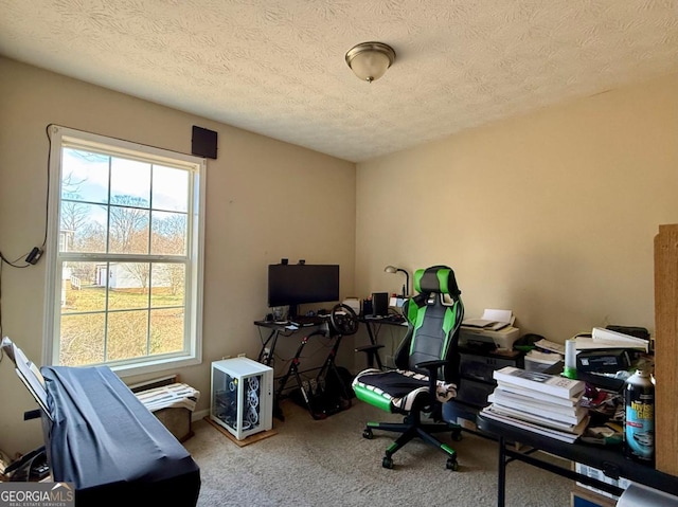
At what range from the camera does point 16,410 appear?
231 centimetres

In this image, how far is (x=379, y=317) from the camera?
3.57m

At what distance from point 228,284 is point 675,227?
119 inches

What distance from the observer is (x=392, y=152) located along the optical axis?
3.96 meters

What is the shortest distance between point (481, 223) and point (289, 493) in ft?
8.23

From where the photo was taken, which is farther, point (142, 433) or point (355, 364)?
point (355, 364)

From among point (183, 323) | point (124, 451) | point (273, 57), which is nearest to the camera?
point (124, 451)

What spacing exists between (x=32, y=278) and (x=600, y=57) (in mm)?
3692

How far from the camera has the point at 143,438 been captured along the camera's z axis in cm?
131

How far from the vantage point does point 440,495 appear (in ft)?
6.80

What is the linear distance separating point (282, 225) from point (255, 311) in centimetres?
87

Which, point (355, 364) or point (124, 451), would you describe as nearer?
point (124, 451)

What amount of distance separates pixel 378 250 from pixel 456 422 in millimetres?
1879

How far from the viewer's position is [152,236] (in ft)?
9.70

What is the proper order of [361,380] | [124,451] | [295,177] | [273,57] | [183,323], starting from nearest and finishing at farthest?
[124,451]
[273,57]
[361,380]
[183,323]
[295,177]

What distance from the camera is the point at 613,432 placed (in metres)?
1.02

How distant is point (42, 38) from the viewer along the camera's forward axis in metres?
2.03

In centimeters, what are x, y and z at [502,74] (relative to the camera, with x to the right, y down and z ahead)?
(104, -114, 236)

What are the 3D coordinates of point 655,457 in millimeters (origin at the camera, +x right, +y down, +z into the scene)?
(734, 475, 861)

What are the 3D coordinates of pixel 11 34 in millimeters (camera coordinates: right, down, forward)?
(-1767, -1182, 1998)

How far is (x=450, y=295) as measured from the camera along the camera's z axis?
2.70 meters

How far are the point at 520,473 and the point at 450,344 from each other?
2.81ft

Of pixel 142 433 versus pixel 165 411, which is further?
pixel 165 411
